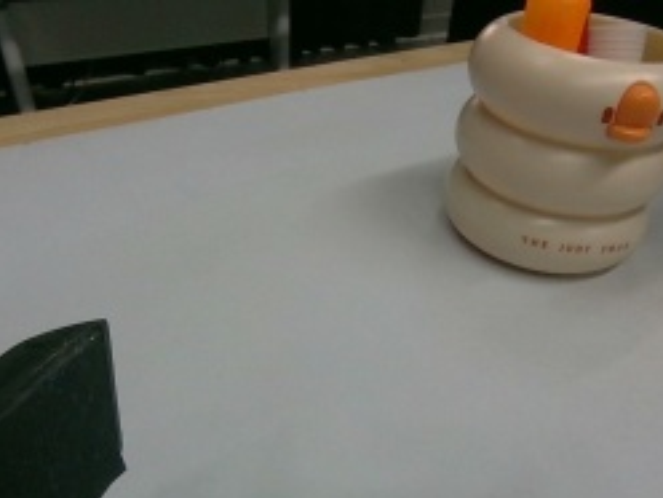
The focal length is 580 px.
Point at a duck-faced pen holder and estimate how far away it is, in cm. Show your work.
Position in the image: (573, 119)
Edge pixels: (554, 271), (592, 57)
Apparent size = √((592 − 554)² + (271 − 57)²) = 217 px
Actual size ≈ 9.2 cm
Depth = focal length × actual size / apparent size = 580 × 9.2 / 217 = 24.6 cm
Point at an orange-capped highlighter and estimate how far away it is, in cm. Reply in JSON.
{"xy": [554, 25], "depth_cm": 23.1}
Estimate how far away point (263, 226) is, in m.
0.299
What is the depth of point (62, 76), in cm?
176.1
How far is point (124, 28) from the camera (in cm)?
156.0
